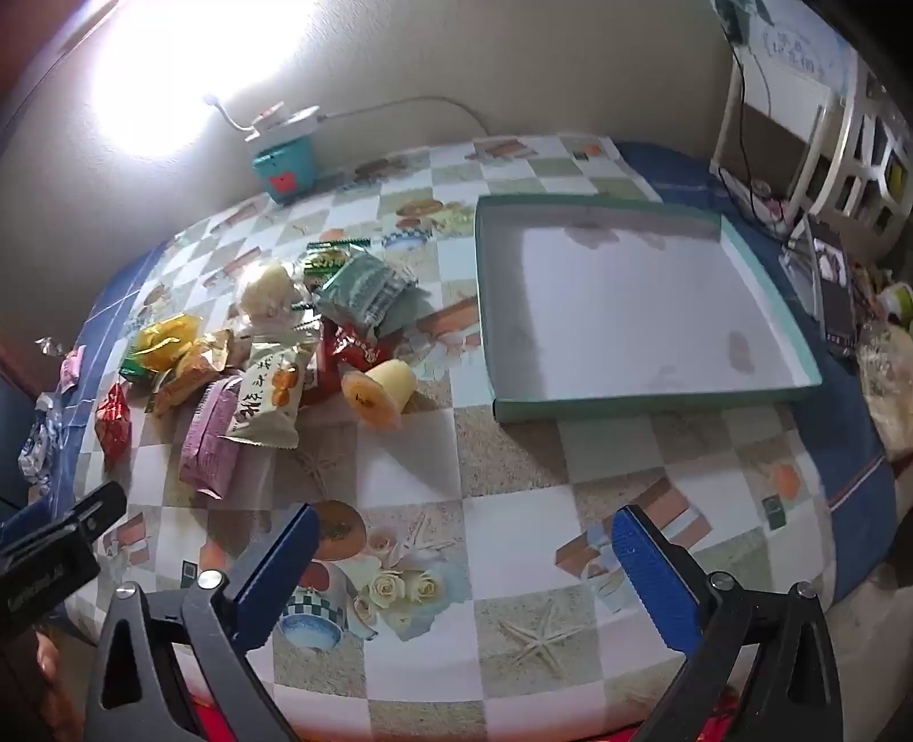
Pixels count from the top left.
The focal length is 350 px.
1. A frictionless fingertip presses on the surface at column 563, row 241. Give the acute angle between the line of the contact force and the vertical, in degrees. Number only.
3
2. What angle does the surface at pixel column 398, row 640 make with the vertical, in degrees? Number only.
90
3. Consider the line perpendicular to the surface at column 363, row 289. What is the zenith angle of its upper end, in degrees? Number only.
27
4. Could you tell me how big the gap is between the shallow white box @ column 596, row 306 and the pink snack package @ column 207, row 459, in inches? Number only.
7
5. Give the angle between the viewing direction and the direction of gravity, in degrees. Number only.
36
